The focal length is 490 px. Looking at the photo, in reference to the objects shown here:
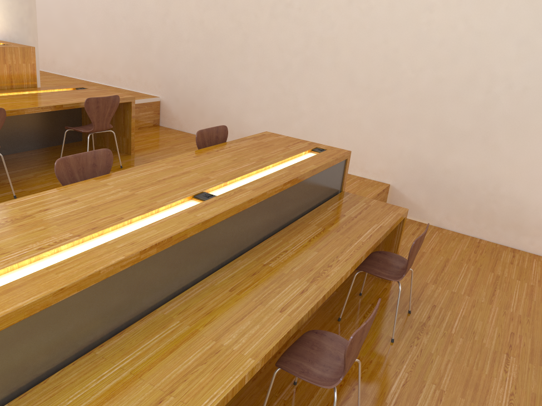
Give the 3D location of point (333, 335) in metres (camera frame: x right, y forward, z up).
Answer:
(0.30, 2.40, -0.64)

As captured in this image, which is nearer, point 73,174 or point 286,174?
point 73,174

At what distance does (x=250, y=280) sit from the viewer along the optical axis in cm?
240

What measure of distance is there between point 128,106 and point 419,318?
134 inches

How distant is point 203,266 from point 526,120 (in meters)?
3.46

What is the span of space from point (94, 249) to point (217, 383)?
0.67 m

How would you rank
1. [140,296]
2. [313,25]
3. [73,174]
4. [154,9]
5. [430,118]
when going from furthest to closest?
1. [154,9]
2. [313,25]
3. [430,118]
4. [73,174]
5. [140,296]

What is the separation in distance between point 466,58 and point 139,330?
389cm

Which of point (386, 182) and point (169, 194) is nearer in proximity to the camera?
point (169, 194)

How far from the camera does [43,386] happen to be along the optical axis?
161 cm

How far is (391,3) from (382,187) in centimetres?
178

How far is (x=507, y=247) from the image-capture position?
4705mm

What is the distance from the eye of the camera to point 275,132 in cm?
568

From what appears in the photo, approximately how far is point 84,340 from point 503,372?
239cm

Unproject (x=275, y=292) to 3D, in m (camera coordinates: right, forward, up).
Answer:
(0.02, 2.32, -0.42)

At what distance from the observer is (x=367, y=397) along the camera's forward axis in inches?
102

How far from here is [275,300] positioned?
88.7 inches

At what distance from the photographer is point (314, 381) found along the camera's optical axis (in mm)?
2100

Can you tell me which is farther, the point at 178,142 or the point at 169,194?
the point at 178,142

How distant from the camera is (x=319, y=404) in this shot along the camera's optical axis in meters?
2.51

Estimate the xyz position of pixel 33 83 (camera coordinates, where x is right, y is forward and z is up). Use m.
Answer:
(-2.31, 4.80, 1.17)

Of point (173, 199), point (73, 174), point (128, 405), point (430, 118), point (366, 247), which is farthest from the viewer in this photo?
point (430, 118)

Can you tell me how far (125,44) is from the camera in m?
6.45
